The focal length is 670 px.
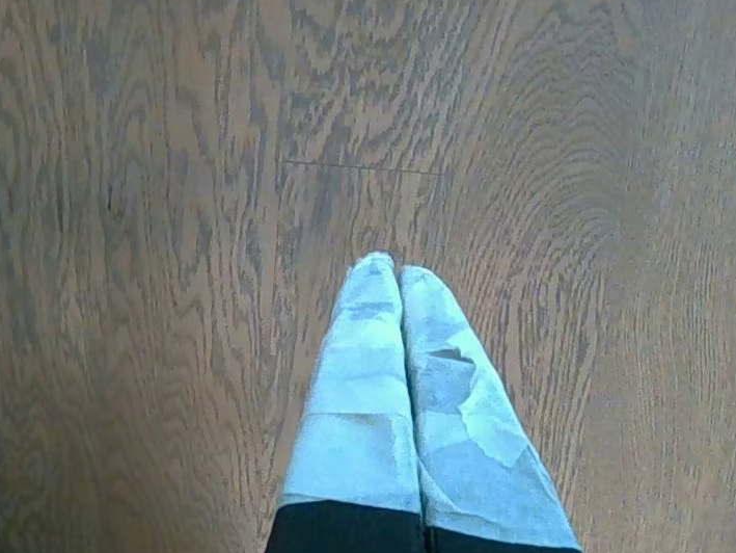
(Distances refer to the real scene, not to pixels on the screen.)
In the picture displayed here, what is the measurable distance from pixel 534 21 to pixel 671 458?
0.384 meters

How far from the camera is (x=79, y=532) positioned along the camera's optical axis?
21.95 inches

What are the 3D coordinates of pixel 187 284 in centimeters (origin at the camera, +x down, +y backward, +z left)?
(0.7, -54.1, 14.8)

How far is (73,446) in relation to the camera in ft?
1.801

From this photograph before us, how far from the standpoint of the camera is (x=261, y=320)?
54.8 centimetres

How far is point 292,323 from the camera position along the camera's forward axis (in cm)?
55.0

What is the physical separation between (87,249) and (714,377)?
1.760ft

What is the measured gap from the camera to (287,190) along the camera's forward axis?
21.16 inches

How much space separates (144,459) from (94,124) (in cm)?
28.0

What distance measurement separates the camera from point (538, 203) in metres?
0.552

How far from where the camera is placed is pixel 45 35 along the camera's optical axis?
513mm

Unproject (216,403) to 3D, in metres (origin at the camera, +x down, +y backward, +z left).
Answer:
(0.108, -0.553, 0.128)

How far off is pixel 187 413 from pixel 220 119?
24.3 cm

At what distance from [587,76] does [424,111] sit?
0.428ft

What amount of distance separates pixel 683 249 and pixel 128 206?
454 millimetres

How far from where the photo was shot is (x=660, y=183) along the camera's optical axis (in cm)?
55.7

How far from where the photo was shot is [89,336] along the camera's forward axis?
54.0 centimetres

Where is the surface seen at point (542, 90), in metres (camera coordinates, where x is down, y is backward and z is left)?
(-0.144, -0.541, -0.136)
